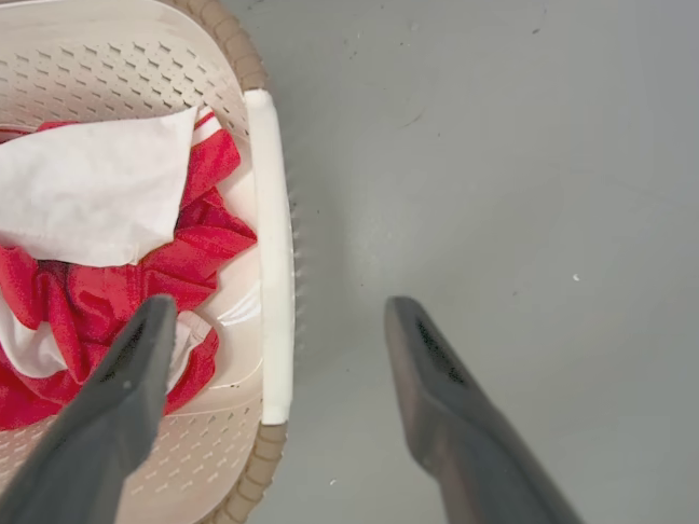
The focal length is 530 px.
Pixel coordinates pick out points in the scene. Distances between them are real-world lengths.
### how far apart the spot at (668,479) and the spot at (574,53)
0.258 m

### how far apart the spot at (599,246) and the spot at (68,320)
0.311 m

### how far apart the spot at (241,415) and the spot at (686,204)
0.281 m

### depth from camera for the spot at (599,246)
0.334 m

